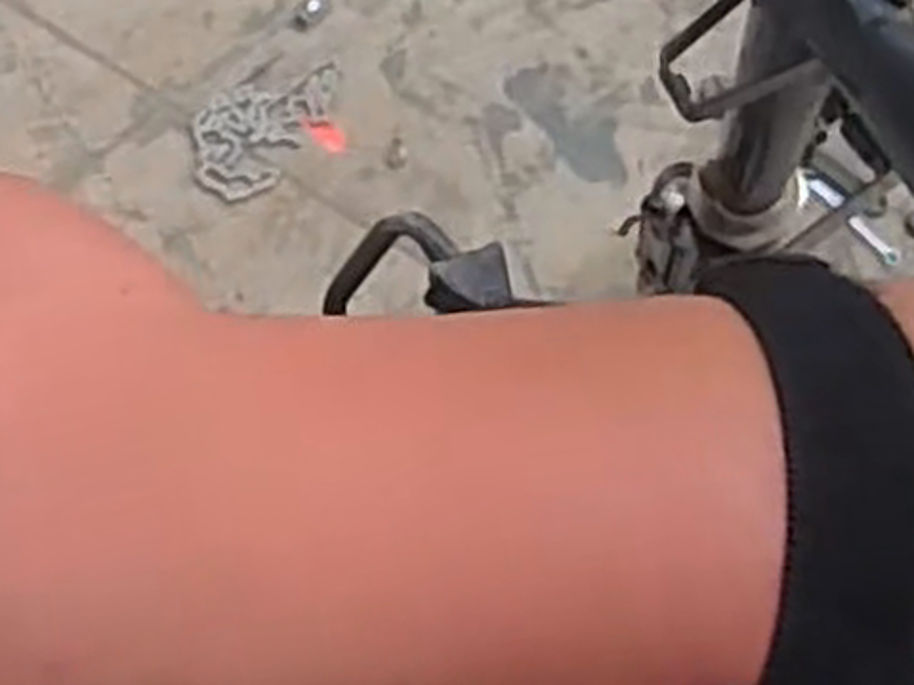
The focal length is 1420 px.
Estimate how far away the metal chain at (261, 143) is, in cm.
127.9
